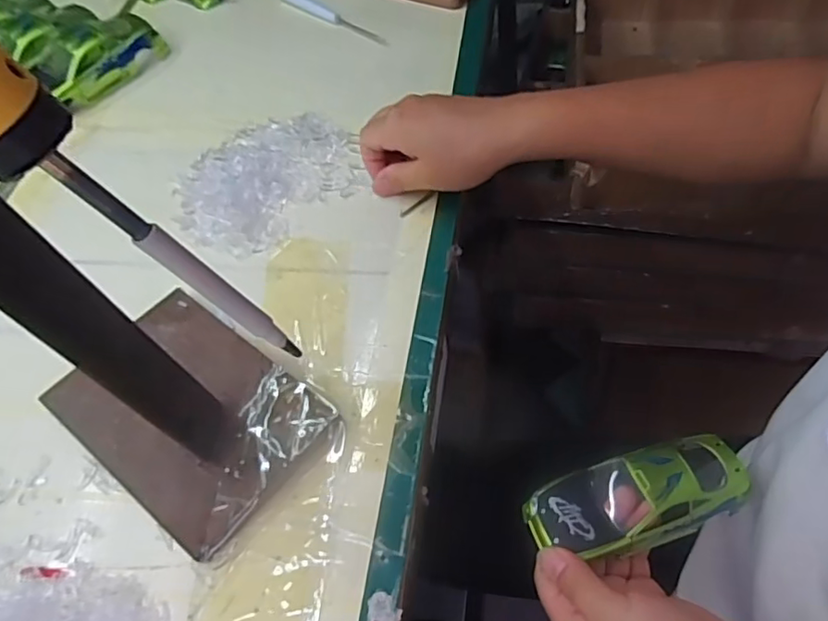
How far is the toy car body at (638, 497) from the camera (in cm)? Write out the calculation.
Edge pixels: (533, 538), (743, 462)
Physical span ≈ 12.7 cm
Span in pixels = sqrt((743 - 533)^2 + (538 - 462)^2) = 223 px
Focal length ≈ 570 px
Depth = focal length * physical span / span in pixels = 570 * 12.7 / 223 = 32.5 cm
